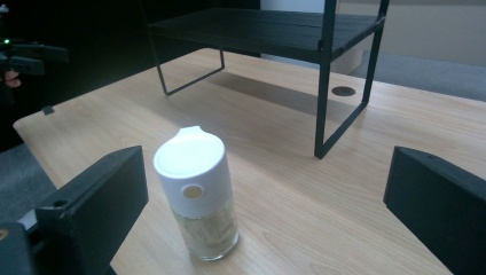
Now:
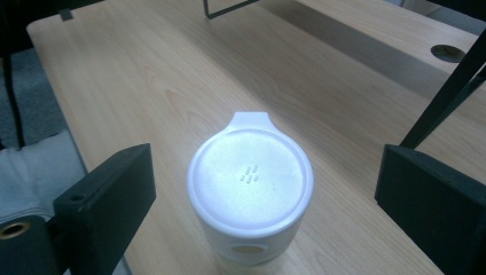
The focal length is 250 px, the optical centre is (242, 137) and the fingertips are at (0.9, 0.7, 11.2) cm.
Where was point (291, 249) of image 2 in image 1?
[244, 233]
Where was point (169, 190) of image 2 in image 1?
[147, 216]
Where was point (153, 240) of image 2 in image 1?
[136, 252]
